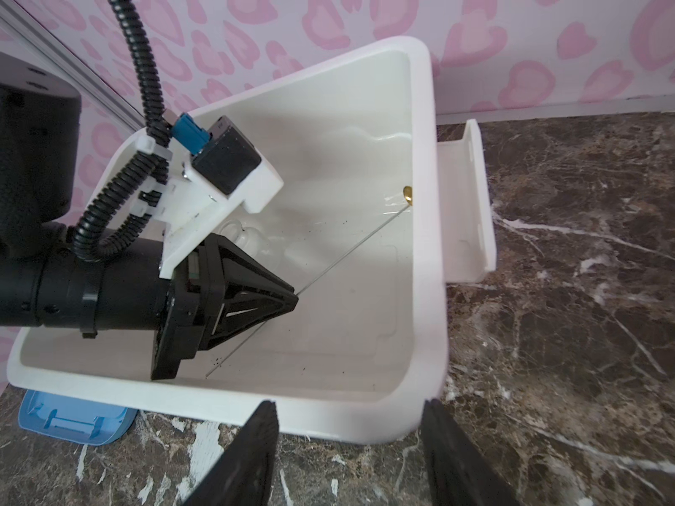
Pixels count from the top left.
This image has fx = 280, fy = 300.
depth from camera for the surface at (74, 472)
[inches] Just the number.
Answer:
15.0
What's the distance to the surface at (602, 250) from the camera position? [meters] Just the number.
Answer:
0.245
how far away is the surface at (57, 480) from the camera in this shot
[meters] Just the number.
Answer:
0.387
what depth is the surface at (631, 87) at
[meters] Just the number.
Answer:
0.299
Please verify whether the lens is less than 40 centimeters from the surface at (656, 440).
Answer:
Yes.
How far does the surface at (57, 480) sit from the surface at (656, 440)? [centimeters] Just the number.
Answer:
64.6
